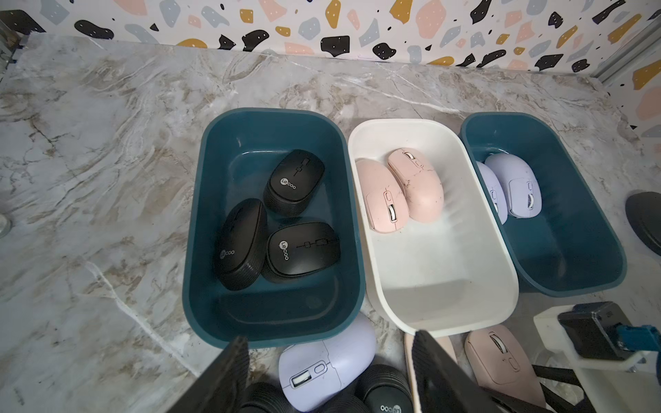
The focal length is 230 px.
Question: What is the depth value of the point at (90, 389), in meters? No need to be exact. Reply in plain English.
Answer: The point at (90, 389) appears at a camera distance of 0.22 m.

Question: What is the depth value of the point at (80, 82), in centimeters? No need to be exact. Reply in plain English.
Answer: Relative to the camera, the point at (80, 82) sits at a depth of 33 cm.

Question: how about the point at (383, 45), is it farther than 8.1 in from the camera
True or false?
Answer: true

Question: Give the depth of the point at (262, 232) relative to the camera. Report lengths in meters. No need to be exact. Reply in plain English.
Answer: The distance from the camera to the point at (262, 232) is 0.25 m.

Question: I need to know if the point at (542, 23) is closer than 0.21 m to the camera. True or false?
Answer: false

